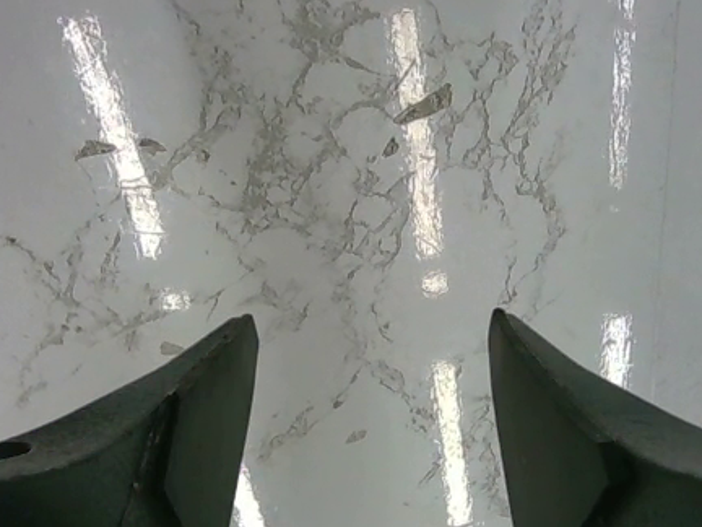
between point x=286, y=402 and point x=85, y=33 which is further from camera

Point x=286, y=402

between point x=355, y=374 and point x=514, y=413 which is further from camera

Point x=355, y=374

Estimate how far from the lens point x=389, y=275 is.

Approx. 28.4 centimeters

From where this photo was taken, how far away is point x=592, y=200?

Approx. 28.9 centimeters

